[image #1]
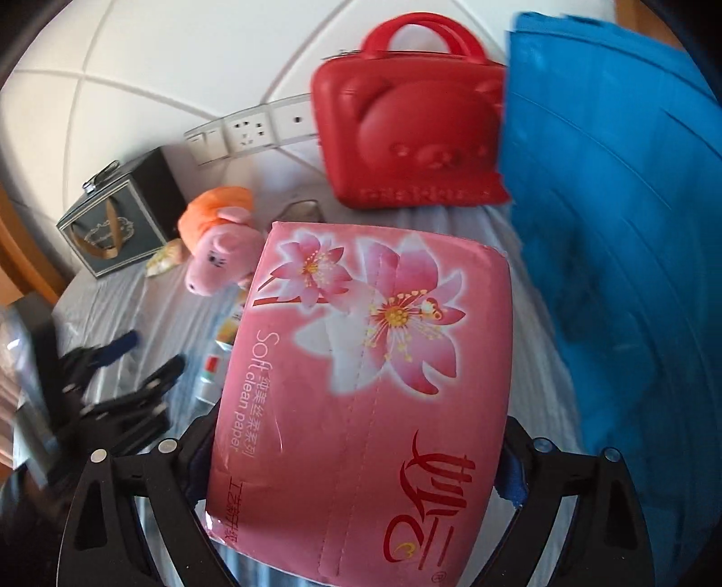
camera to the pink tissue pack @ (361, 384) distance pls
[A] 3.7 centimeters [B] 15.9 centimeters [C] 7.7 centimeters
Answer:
C
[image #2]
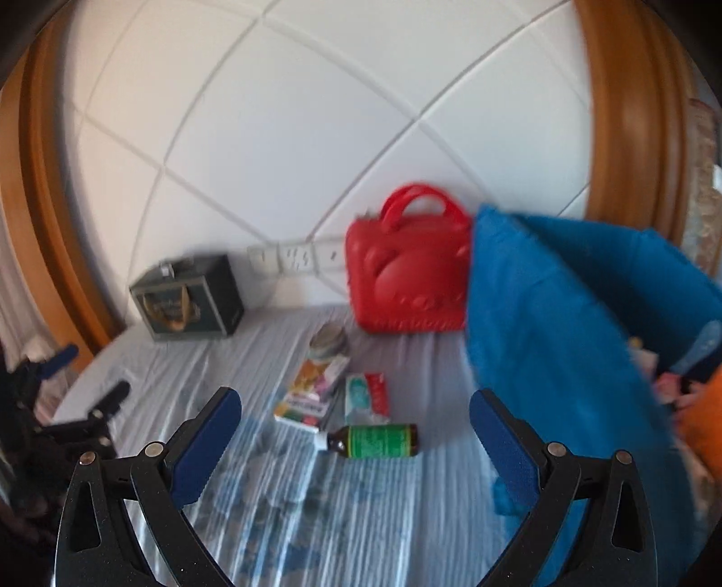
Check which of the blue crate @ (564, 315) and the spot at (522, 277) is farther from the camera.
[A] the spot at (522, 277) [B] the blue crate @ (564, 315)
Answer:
A
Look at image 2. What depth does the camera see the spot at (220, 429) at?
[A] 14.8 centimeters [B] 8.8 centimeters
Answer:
B
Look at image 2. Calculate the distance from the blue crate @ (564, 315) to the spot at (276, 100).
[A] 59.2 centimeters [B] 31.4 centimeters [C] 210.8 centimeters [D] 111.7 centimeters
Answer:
A
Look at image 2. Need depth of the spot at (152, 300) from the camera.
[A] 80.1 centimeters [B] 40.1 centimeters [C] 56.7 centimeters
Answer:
C
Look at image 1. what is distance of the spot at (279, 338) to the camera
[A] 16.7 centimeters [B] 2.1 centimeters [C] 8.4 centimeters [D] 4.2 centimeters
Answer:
C
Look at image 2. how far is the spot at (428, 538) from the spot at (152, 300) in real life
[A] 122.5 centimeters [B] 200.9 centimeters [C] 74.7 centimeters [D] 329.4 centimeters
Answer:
C
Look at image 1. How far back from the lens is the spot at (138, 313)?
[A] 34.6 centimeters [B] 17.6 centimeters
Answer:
A
